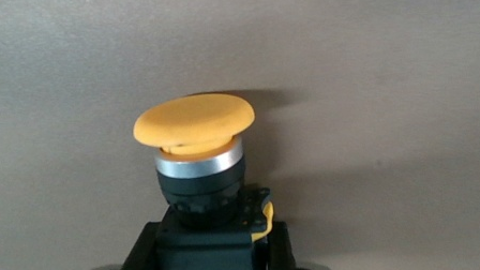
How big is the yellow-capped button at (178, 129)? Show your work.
True size ≈ 3.8 cm
Edges: (137, 140), (252, 111)
Apparent size = √((252 - 137)² + (140 - 111)²) = 119 px
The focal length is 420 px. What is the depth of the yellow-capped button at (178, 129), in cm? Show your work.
Depth = focal length · true size / apparent size = 420 · 3.8 / 119 = 13.4 cm
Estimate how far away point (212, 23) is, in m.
0.145
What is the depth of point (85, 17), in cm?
15.1
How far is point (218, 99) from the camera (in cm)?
14.3
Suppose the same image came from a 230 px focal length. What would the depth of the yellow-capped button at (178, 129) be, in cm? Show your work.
Depth = focal length · true size / apparent size = 230 · 3.8 / 119 = 7.3 cm
